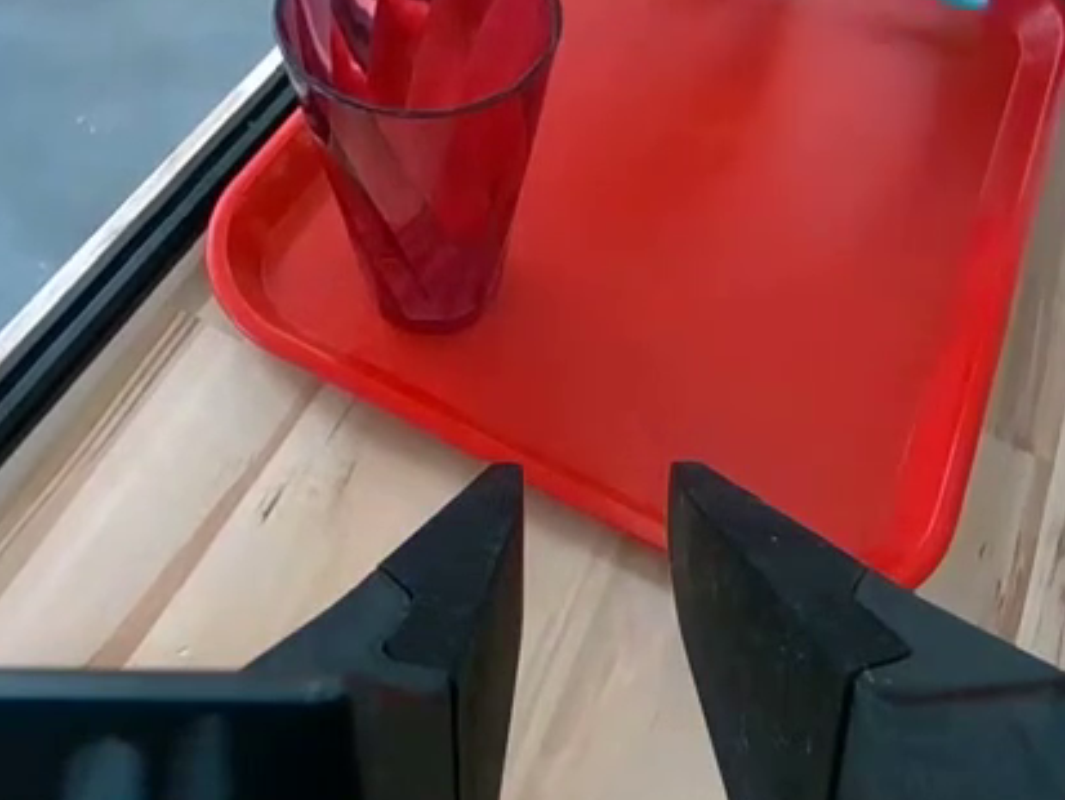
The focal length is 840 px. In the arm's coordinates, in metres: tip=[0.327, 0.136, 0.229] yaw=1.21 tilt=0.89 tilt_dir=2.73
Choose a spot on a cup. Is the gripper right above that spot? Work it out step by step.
Cup: pixel (416, 1)
Spot straight below the gripper: (525, 731)
Offset right in the picture ≈ -0.047 m
Offset up in the picture ≈ 0.224 m
Picture right, in the arm's axes = (cos(yaw), sin(yaw)) = (cos(1.21), sin(1.21)) = (0.353, 0.936)
Picture up, in the arm's axes = (-sin(yaw), cos(yaw)) = (-0.936, 0.353)
Move = offset right × picture right + offset up × picture up = -0.047 × (0.353, 0.936) + 0.224 × (-0.936, 0.353) = (-0.226, 0.035) m
Target = tip + move = (0.327, 0.136) + (-0.226, 0.035) = (0.101, 0.171) m
Distance to move = √((-0.226)² + 0.035²) = 0.229 m
Lined up (within 0.02 m)? 0.229 ≥ 0.02, so no
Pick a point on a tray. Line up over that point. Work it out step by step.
Tray: pixel (743, 323)
Spot straight below the gripper: (525, 731)
Offset right in the picture ≈ 0.105 m
Offset up in the picture ≈ 0.182 m
Picture right, in the arm's axes = (cos(yaw), sin(yaw)) = (cos(1.21), sin(1.21)) = (0.353, 0.936)
Picture up, in the arm's axes = (-sin(yaw), cos(yaw)) = (-0.936, 0.353)
Move = offset right × picture right + offset up × picture up = 0.105 × (0.353, 0.936) + 0.182 × (-0.936, 0.353) = (-0.133, 0.163) m
Target = tip + move = (0.327, 0.136) + (-0.133, 0.163) = (0.194, 0.299) m
Distance to move = √((-0.133)² + 0.163²) = 0.210 m
Already lined up (within 0.02 m)? 0.210 ≥ 0.02, so no
